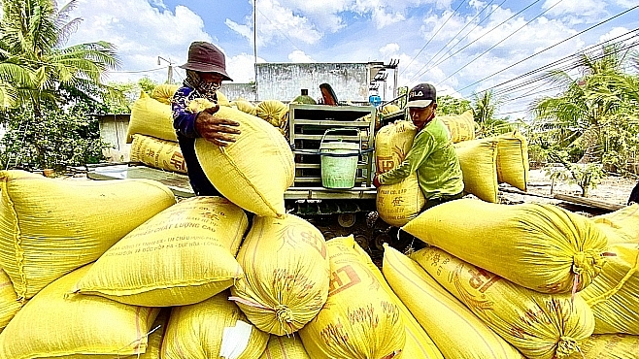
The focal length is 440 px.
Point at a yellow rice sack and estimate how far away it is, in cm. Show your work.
Position in the image: (517, 242)
Edges: (412, 220), (604, 261)
Span in the image = √((604 - 412)² + (261 - 220)²) = 196 px
Physical span ≈ 88.6 cm
Distance = focal length × physical span / span in the image = 440 × 88.6 / 196 = 198.9 cm
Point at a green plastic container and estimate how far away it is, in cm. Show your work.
Position in the image: (339, 164)
Edges: (337, 187), (340, 141)
Span in the image = √((340 - 337)² + (187 - 141)²) = 46 px
Physical span ≈ 39.8 cm
Distance = focal length × physical span / span in the image = 440 × 39.8 / 46 = 380.7 cm
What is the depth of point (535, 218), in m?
1.96
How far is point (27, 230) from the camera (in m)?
1.82
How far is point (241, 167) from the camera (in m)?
2.06
